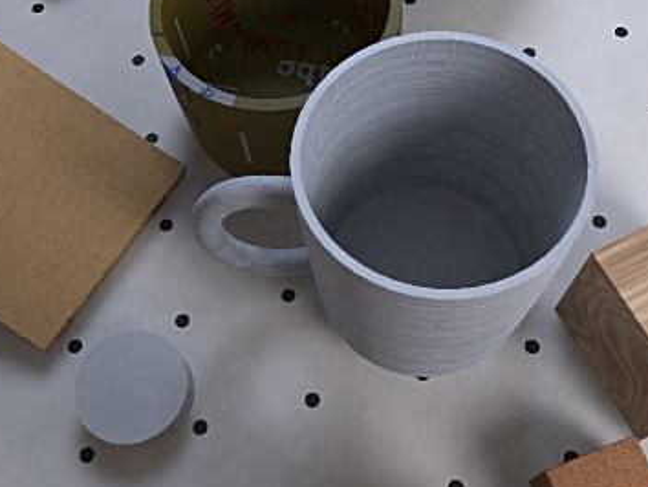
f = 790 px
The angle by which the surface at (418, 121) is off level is 88 deg.
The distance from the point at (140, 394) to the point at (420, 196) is 13 cm.
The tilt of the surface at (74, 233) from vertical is 75 deg.
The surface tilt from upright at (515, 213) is 3 deg.
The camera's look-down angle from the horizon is 66 deg.
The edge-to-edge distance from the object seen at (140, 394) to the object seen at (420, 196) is 4 cm.
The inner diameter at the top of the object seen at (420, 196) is 8 cm.
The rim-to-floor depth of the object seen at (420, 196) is 9 cm.
